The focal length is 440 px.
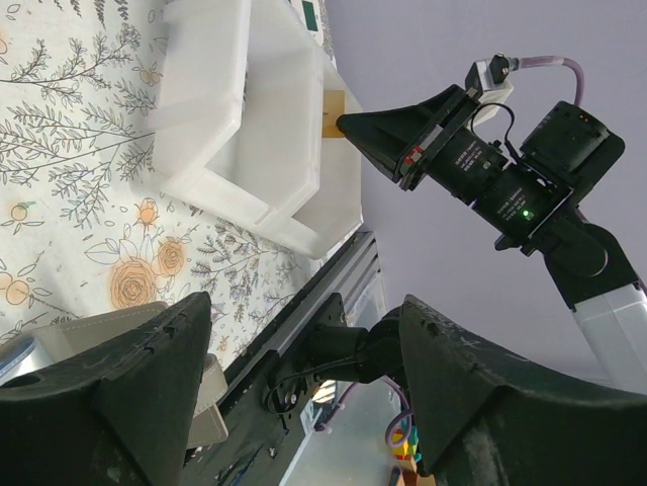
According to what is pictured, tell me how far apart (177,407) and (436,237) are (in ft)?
2.249

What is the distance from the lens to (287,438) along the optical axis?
454 mm

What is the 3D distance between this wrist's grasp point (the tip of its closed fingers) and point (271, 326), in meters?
0.315

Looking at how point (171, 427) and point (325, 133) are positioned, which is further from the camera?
point (325, 133)

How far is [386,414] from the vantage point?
0.791 meters

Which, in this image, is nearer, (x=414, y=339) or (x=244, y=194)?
(x=414, y=339)

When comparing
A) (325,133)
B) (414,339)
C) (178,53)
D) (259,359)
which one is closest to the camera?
(414,339)

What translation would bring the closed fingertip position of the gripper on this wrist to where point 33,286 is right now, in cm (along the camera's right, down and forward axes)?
(-14.9, 0.3, 7.9)

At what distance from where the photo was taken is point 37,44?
0.782 feet

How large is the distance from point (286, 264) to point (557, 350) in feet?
1.730

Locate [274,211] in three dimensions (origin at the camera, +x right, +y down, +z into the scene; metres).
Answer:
(-0.042, -0.027, 0.373)

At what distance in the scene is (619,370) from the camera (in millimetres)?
383

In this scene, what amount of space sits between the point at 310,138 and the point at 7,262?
0.804ft

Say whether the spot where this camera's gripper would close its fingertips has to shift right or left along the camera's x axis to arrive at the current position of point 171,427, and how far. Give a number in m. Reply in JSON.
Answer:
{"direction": "left", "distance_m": 0.030}

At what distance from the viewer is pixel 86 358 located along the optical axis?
0.087 meters

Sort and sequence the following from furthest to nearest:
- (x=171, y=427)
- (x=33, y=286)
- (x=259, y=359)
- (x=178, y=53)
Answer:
(x=259, y=359), (x=178, y=53), (x=33, y=286), (x=171, y=427)

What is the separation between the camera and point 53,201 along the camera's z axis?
0.241 metres

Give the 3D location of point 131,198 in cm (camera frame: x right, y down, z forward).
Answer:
(-13.2, -3.0, 29.4)

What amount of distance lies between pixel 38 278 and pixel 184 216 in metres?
0.126

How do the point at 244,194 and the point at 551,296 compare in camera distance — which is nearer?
the point at 244,194

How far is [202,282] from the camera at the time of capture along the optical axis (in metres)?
0.354

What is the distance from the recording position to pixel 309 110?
0.386m

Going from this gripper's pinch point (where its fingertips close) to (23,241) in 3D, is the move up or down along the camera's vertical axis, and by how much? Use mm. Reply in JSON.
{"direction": "up", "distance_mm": 21}

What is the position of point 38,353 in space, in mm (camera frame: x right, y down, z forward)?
(-145, 56, 214)

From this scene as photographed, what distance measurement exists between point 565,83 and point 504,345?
43.4 cm

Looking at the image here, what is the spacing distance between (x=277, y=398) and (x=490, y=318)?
473 millimetres

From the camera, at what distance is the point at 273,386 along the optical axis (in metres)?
0.431
